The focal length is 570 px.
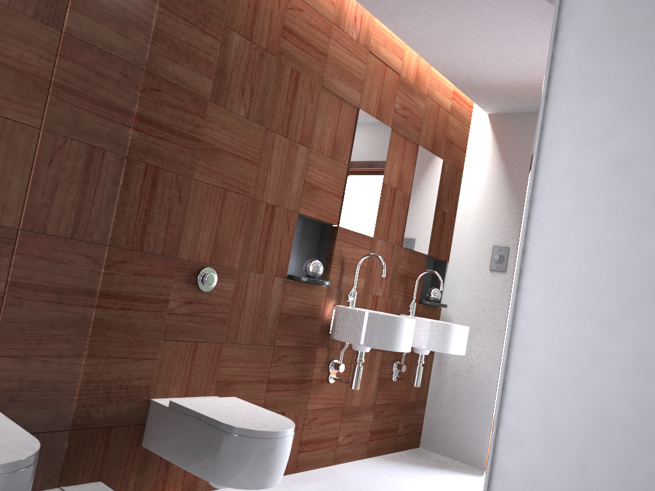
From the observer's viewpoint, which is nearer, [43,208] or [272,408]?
[272,408]

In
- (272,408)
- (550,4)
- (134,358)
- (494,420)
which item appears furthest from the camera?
(134,358)

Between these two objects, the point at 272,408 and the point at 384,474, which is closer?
the point at 384,474

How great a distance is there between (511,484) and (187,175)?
124 cm

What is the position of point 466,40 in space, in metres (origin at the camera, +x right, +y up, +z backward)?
(0.30, 0.44, -1.21)

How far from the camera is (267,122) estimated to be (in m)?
1.56

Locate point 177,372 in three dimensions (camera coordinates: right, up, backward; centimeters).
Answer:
(-43, -36, -162)

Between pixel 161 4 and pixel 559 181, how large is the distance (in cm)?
159

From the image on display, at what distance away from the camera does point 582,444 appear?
958 millimetres

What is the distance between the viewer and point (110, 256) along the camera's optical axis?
194 cm

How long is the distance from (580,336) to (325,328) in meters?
0.55

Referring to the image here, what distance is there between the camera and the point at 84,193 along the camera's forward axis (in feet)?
6.18

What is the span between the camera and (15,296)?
1.74 metres

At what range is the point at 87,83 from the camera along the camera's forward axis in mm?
1859

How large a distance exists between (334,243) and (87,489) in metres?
1.19

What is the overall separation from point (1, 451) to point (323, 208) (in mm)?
938

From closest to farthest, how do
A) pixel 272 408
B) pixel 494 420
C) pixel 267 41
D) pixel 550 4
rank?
pixel 494 420, pixel 550 4, pixel 272 408, pixel 267 41

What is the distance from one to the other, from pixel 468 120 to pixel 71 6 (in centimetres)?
136

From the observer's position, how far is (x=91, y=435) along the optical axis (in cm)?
183

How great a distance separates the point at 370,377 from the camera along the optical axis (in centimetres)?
121

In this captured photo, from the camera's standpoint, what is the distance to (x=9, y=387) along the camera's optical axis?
69.1 inches

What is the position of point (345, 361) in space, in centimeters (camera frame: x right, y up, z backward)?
(4, -26, -126)

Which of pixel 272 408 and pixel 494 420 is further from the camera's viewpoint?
pixel 272 408
